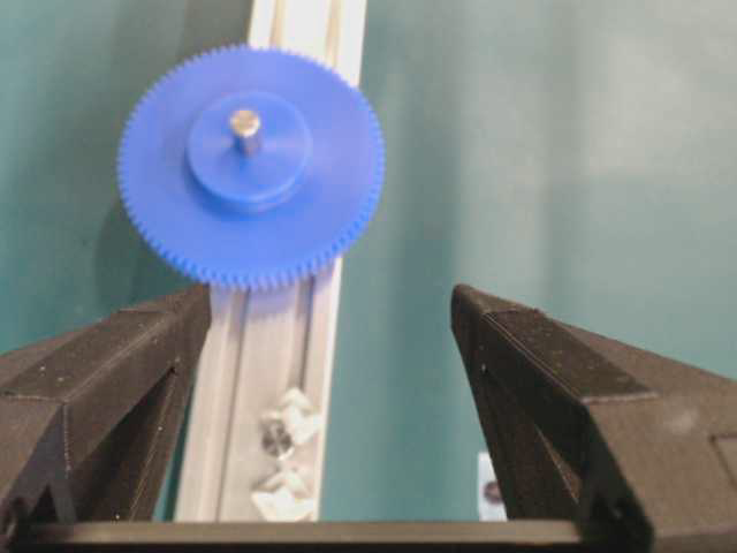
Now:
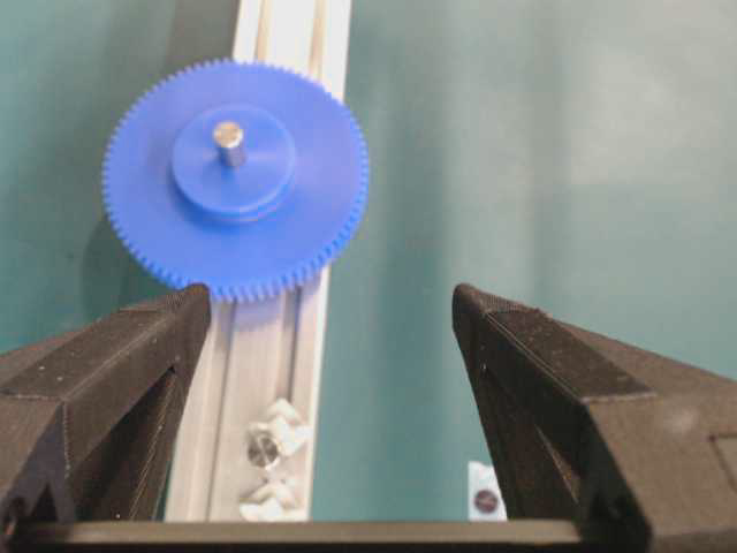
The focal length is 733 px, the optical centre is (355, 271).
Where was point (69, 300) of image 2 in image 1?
[82, 285]
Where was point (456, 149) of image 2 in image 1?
[471, 140]
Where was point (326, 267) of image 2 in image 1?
[340, 257]
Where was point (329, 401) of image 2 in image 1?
[341, 391]
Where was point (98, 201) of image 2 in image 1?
[113, 186]
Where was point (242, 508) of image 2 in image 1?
[254, 496]
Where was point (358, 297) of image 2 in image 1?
[371, 288]
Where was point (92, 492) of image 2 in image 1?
on the gripper
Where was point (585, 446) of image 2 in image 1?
on the gripper
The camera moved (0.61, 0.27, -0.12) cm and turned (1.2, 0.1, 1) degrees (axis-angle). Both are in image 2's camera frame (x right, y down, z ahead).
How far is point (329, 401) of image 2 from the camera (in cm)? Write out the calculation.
In image 1: (341, 391)
Lens distortion: small
Corrected for the turn = (341, 391) rotated by (-1.2, -0.1, -1) degrees = (342, 407)
Shift in x = 342 - 329 = 13 px
Pixels from centre = 342 - 355 = -13 px
Depth = (focal length · move right - pixels from centre · move ahead) / shift = (733 · 0.61 - (-13) · (-0.12)) / 13 = (447.13 - 1.56) / 13 = 445.57 / 13 = 34.3 cm
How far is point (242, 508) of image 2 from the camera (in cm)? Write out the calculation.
In image 1: (254, 496)
Lens distortion: small
Corrected for the turn = (254, 496) rotated by (-1.2, -0.1, -1) degrees = (256, 515)
Shift in x = 256 - 242 = 14 px
Pixels from centre = 256 - 355 = -99 px
Depth = (focal length · move right - pixels from centre · move ahead) / shift = (733 · 0.61 - (-99) · (-0.12)) / 14 = (447.13 - 11.88) / 14 = 435.25 / 14 = 31.1 cm
